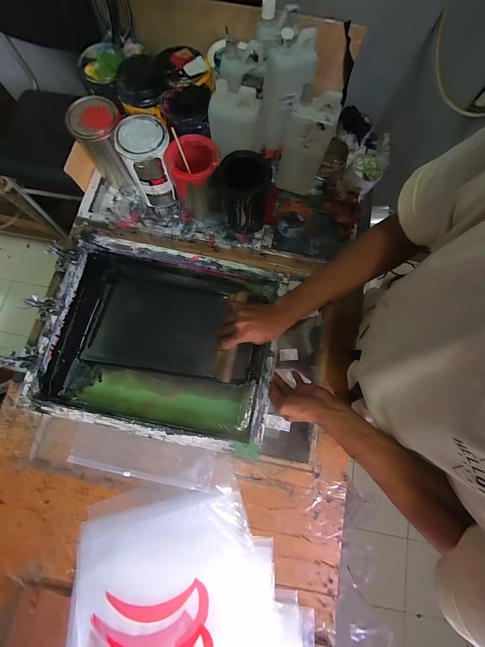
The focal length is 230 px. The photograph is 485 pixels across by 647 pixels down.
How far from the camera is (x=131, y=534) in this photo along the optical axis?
46.3cm

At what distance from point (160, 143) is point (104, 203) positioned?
0.751 feet

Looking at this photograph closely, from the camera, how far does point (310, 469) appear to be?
49.5 cm

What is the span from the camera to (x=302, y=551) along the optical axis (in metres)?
0.468

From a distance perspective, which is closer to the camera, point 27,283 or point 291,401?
point 291,401

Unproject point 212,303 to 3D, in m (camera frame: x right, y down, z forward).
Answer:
(-0.071, -0.051, 0.557)

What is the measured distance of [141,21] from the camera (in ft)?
1.618

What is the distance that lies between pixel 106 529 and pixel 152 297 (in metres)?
0.465

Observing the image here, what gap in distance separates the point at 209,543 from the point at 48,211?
1.348 metres

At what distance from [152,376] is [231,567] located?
0.388 metres

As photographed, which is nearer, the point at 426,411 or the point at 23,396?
the point at 426,411

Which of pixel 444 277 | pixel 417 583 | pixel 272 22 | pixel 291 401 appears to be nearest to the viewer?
pixel 444 277

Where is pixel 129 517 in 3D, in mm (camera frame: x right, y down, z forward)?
(-220, 373, 471)

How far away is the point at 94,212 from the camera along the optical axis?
0.578 metres

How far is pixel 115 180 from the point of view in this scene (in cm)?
57.9

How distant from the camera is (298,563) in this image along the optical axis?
1.520 feet

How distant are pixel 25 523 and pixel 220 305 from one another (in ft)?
1.869

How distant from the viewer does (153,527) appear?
46.9 centimetres

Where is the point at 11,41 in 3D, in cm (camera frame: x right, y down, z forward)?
(-64.5, -79.3, 63.7)

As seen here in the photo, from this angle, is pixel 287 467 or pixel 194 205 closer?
pixel 287 467

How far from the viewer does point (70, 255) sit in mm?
510

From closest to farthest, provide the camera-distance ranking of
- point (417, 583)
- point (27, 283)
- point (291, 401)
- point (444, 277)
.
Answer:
1. point (444, 277)
2. point (291, 401)
3. point (417, 583)
4. point (27, 283)

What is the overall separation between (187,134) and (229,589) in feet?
2.859
